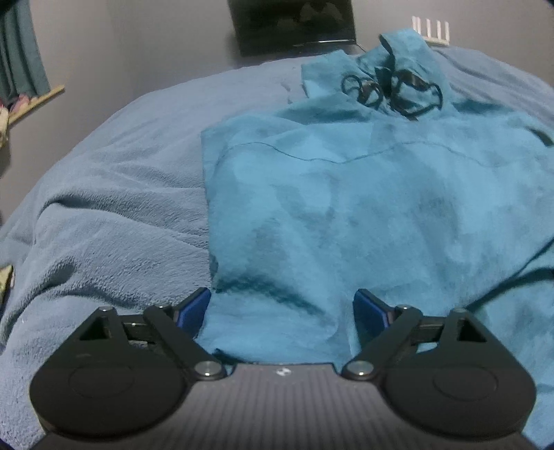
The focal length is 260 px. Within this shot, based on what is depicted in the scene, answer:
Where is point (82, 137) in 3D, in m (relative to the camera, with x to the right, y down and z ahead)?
(-1.388, -0.649, 1.286)

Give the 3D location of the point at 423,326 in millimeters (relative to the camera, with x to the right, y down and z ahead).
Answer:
(55, 37, 84)

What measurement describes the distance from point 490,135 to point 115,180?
49.7cm

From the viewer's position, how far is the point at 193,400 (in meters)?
0.047

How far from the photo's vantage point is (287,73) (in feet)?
1.862

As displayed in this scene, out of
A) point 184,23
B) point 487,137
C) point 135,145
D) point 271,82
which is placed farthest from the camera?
point 184,23

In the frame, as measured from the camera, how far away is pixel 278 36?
4.356ft

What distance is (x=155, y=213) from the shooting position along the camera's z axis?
0.211 m

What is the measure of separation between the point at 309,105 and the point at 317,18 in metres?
1.493

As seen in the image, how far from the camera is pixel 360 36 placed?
4.338 feet

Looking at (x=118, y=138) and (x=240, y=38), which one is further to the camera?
(x=240, y=38)

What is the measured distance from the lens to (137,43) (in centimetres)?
139.8

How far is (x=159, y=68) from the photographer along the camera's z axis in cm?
157.1

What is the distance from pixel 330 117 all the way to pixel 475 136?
0.699ft

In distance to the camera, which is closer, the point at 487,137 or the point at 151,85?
the point at 487,137

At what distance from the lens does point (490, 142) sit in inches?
9.83

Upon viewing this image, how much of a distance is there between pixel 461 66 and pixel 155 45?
2.028 m

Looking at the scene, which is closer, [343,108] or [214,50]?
[343,108]

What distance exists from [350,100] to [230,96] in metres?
0.283

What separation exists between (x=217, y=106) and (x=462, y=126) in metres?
0.434

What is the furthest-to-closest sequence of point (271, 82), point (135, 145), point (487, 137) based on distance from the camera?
point (271, 82)
point (135, 145)
point (487, 137)

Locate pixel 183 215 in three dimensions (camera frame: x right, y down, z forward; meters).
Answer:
(-0.088, -0.014, 0.216)

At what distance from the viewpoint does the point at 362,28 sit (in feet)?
4.189
